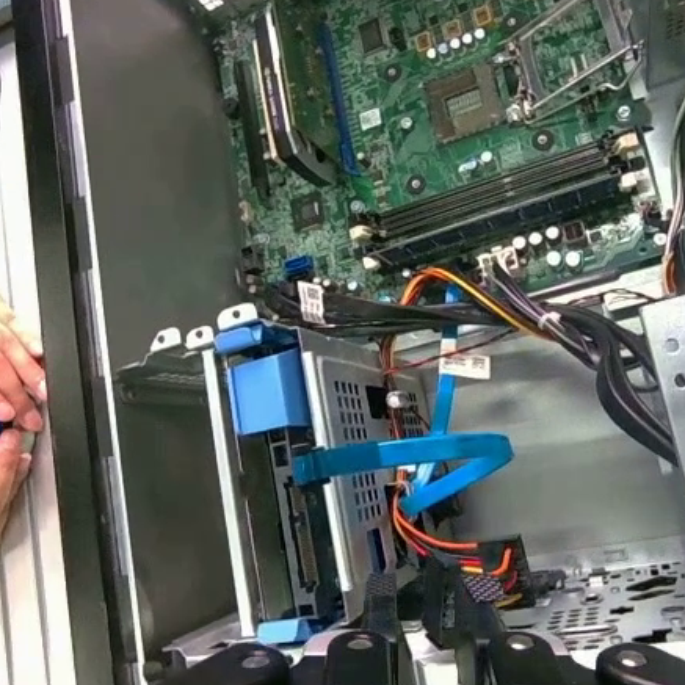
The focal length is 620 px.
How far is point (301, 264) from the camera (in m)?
0.38
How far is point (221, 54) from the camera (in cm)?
43.1
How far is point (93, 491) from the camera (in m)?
0.23
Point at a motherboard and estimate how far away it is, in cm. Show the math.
Location: (425, 121)
Edges: (234, 146), (640, 120)
Size in the image = sqrt((640 - 234)^2 + (146 - 120)^2) = 407 px
Real size ≈ 25.6 cm
Depth = focal length * real size / size in the image = 620 * 25.6 / 407 = 39.0 cm
